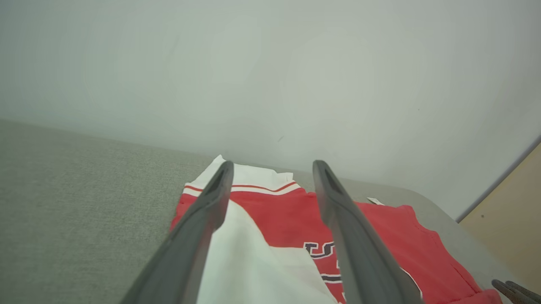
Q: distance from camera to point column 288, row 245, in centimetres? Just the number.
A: 22.5
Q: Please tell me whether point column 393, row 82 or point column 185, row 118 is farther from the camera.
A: point column 393, row 82
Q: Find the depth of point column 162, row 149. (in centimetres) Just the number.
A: 30.5
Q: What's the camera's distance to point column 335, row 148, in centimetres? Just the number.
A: 59.6
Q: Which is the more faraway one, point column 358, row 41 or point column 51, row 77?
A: point column 358, row 41
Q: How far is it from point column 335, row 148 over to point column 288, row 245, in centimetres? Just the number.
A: 42.8
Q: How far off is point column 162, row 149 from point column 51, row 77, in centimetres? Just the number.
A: 24.9
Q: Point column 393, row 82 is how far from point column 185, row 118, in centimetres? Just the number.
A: 52.3
